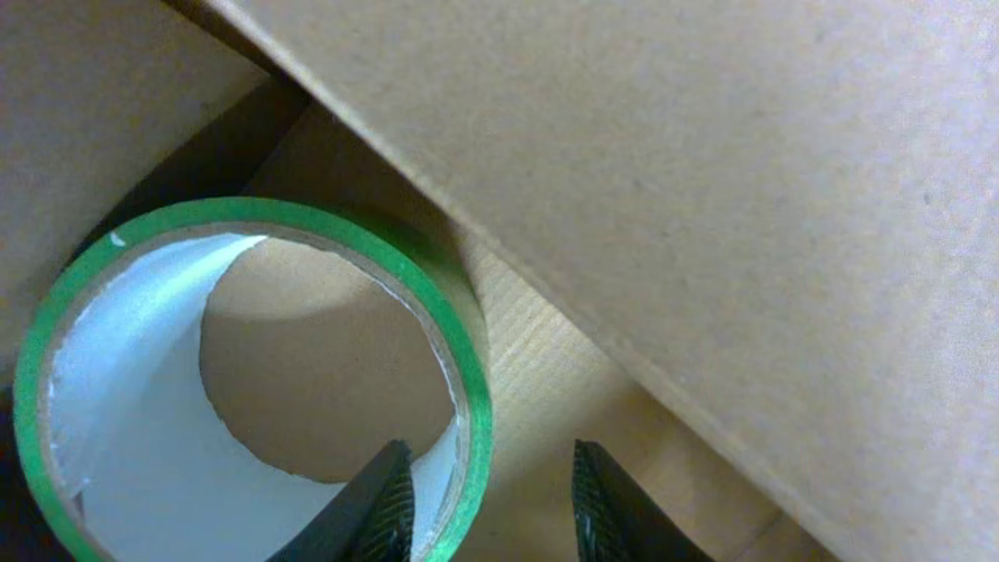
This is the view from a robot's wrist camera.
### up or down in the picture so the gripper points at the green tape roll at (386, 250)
up

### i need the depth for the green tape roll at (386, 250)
~9.0 centimeters

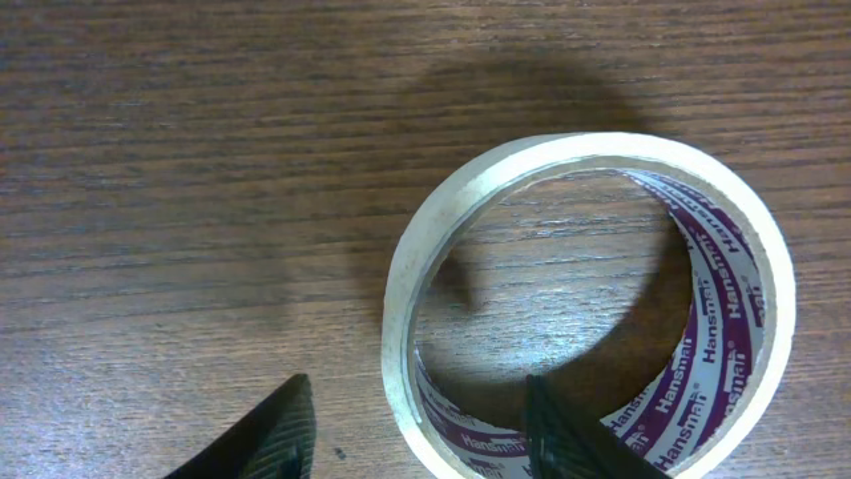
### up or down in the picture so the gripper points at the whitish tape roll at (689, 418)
down

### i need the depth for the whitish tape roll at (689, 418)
~10.7 centimeters

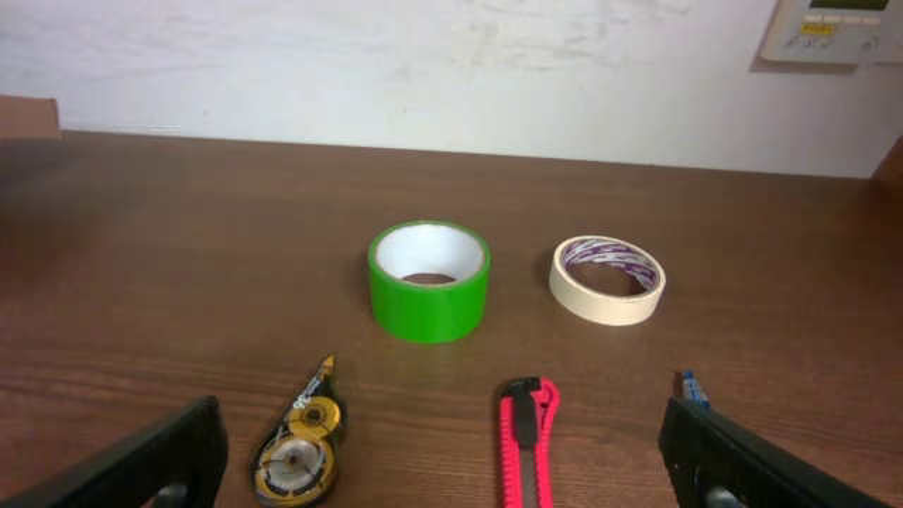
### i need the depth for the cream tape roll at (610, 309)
~34.8 centimeters

